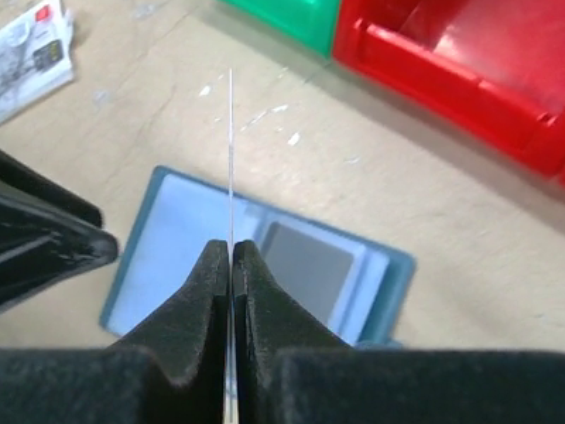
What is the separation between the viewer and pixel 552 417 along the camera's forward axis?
0.034 meters

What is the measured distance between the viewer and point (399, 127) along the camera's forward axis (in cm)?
30.0

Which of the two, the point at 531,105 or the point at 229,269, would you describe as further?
the point at 531,105

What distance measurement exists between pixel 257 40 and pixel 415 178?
0.133 meters

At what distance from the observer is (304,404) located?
33mm

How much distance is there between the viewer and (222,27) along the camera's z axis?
0.354 metres

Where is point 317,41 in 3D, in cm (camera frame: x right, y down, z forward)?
(1.8, -8.9, 28.8)

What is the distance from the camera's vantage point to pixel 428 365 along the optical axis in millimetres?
35

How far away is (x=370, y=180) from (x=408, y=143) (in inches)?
1.08

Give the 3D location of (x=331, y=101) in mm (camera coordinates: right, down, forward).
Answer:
(27, -63, 317)

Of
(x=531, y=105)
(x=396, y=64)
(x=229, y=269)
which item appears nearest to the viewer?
(x=229, y=269)

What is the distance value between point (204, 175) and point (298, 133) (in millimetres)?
64

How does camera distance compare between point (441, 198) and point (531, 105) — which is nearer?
point (531, 105)

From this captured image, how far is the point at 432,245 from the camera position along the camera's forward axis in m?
0.283

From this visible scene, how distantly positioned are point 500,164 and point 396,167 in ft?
0.164

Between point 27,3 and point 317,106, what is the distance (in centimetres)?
27.3

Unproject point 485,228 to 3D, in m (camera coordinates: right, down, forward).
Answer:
(0.097, 0.008, 0.276)

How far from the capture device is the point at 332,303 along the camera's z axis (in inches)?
10.83

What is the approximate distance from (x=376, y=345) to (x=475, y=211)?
3.19 inches

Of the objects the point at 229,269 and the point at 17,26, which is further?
the point at 17,26

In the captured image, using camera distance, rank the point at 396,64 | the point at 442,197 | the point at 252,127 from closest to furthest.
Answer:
1. the point at 396,64
2. the point at 442,197
3. the point at 252,127

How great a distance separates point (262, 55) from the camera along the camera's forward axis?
0.339 meters

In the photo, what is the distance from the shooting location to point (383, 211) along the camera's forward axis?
294mm
